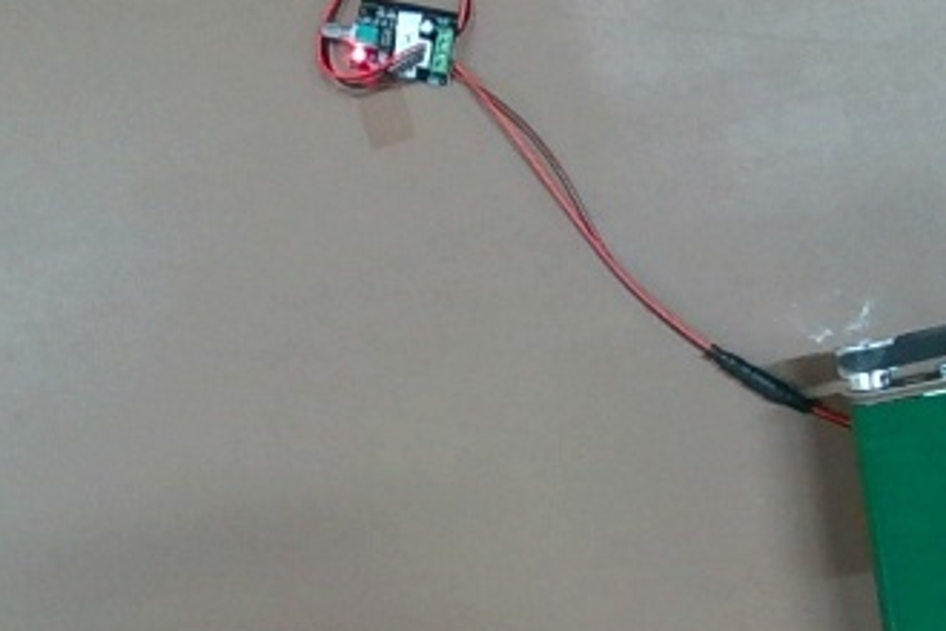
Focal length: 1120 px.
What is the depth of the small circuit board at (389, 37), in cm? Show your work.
True size ~ 4.9 cm
Edge pixels: (353, 30), (451, 51)
Size in pixels = sqrt((451 - 353)**2 + (51 - 30)**2) = 100 px
Depth = focal length * true size / size in pixels = 1120 * 4.9 / 100 = 54.9 cm
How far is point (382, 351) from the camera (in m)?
0.576
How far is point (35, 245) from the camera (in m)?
0.576
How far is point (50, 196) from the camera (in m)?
0.572
